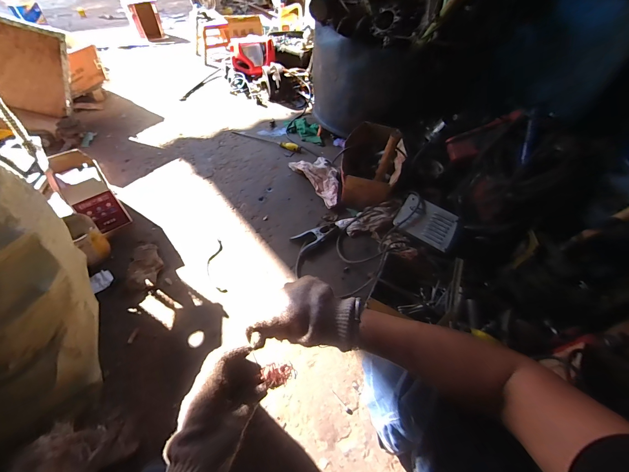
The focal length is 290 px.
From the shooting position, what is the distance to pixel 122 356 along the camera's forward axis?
2.644 ft

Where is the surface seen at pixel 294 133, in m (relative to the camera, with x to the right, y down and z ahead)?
(-0.104, -0.539, 1.510)

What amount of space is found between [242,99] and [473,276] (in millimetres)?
1508

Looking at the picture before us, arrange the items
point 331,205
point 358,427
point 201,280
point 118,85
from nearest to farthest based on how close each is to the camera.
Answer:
1. point 358,427
2. point 201,280
3. point 331,205
4. point 118,85

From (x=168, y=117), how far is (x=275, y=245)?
105.7cm

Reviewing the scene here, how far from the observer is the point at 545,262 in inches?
33.17

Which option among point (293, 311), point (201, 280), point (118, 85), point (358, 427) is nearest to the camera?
point (293, 311)

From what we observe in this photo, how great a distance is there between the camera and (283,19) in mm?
2385

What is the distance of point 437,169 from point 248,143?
0.901 meters

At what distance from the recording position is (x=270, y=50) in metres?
1.752

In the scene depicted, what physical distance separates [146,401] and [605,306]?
123.1cm

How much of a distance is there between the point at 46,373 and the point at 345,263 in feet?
2.704

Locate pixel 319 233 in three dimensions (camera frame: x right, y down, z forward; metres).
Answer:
(0.018, -0.010, 1.082)

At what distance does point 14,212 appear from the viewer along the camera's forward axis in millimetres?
586

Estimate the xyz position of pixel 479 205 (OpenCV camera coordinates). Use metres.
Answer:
(0.548, -0.102, 0.955)

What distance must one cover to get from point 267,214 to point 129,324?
59.6 cm

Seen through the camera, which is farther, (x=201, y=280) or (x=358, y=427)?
(x=201, y=280)

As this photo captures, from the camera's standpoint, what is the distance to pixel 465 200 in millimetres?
1005

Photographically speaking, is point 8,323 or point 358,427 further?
point 358,427

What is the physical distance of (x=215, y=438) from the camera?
28.3 centimetres

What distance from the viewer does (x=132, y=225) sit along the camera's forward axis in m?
1.114

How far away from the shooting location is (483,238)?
0.941m

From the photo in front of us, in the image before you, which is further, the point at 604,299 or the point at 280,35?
the point at 280,35
